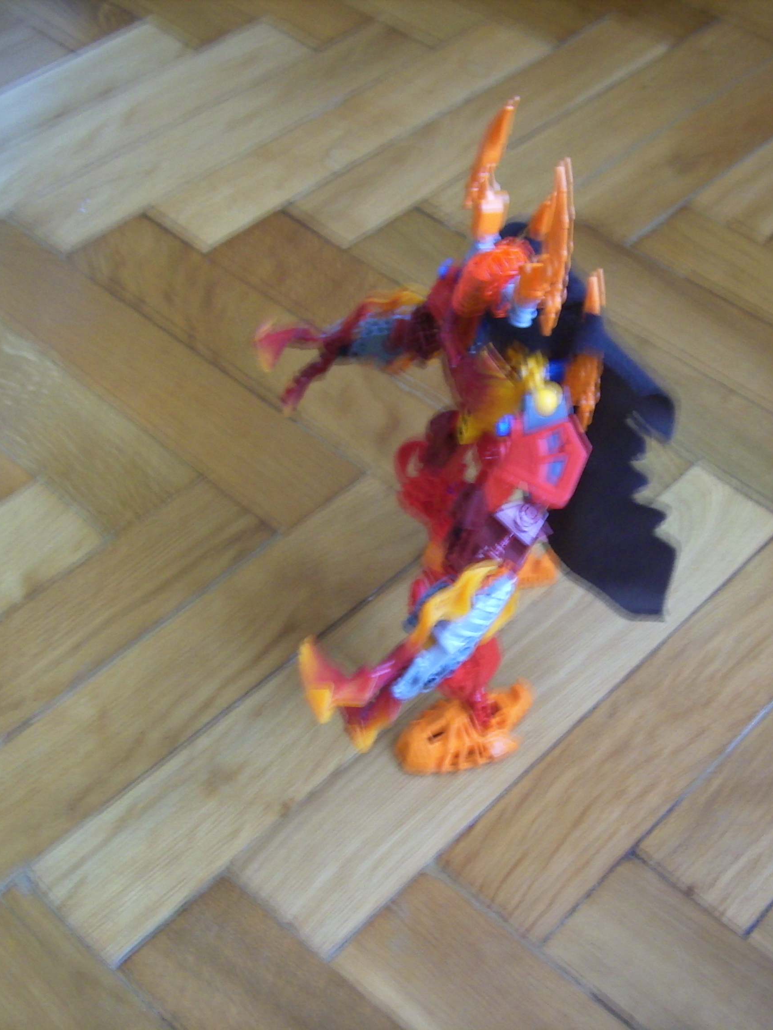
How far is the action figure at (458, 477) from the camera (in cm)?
43.9
